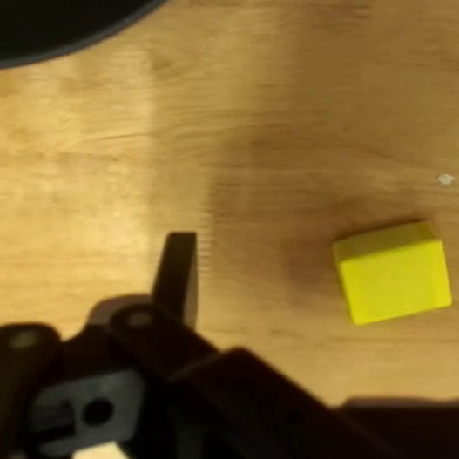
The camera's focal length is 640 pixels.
Measure the width of the yellow block located at (x=398, y=281) from the image. (Unit: cm)
=> The breadth of the yellow block located at (x=398, y=281) is about 3.8 centimetres.
